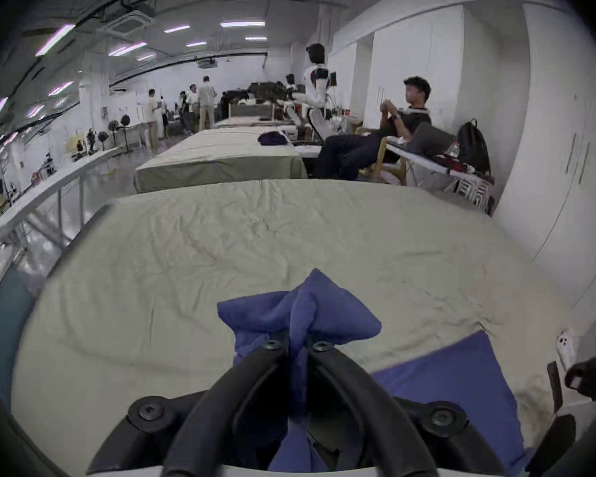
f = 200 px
[request] What's the distance from my viewpoint to the surface at (425, 129) (centimeters)? Tell me briefly.
[reply] Roughly 84.6 centimetres from the viewpoint.
[request] Let me know whether the surface at (191, 361) is farther from the camera than 60 centimetres. Return a boolean.
[reply] False
[request] whats closer to the camera the surface at (156, 202) or the surface at (147, 186)
Tell me briefly.
[reply] The surface at (156, 202), I think.
[request] Work out whether the surface at (422, 281) or the surface at (340, 227) is the more distant one. Tell me briefly.
[reply] It's the surface at (340, 227).
[request] What distance separates the surface at (219, 155) from the camera (centimeters)? Tell me briefly.
[reply] The camera is 115.0 centimetres from the surface at (219, 155).
[request] If you measured straight from the surface at (147, 186) to the surface at (219, 155) with a ruler, what would you get (centimeters)? Tell me briefly.
[reply] Close to 54.1 centimetres.
[request] Estimate the true distance between the surface at (422, 281) and the surface at (156, 202). Use centimeters. Tell me briefly.
[reply] Looks like 88.1 centimetres.
